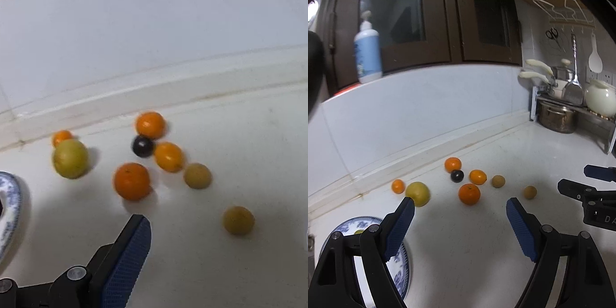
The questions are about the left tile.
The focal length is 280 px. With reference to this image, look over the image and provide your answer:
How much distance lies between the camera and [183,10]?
35.7 centimetres

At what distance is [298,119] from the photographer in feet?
1.108

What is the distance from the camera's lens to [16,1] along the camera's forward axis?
0.331m

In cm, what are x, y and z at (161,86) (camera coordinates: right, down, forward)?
(1.0, -10.3, 41.5)

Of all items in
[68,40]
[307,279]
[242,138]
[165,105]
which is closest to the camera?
[307,279]

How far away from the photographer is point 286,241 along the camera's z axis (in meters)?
0.214

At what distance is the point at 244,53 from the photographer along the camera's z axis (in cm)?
39.9

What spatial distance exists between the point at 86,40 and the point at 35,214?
0.250 m

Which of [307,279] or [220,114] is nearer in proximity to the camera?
[307,279]

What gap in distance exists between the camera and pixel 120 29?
1.220 feet

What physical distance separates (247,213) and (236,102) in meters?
0.225

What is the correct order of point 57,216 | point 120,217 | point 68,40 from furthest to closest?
point 68,40, point 57,216, point 120,217

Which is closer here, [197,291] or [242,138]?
[197,291]

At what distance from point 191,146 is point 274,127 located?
0.114 metres

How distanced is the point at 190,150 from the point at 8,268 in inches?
10.50

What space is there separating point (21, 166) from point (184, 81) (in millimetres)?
293

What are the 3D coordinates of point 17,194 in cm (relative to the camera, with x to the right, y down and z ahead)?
(-18.6, 5.4, 33.7)

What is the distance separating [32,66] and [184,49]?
24.5 cm

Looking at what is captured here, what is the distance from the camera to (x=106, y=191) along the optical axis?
0.323 metres

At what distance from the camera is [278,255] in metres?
0.207

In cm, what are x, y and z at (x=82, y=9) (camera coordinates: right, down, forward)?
(-11.5, -20.1, 34.9)

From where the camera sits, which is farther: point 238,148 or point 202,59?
point 202,59

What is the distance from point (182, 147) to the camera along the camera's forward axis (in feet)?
1.150
